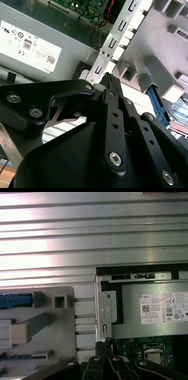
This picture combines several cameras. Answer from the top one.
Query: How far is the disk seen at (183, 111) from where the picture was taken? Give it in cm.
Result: The camera is 30.8 centimeters from the disk seen at (183, 111).
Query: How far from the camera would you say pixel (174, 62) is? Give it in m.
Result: It's roughly 0.353 meters from the lens.
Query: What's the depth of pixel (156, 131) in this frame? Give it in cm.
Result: Maybe 10.5 centimeters.
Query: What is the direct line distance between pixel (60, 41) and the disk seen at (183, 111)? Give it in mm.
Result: Just about 271 millimeters.
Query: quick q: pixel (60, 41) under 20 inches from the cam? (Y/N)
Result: Y
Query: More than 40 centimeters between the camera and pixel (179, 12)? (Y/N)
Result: N
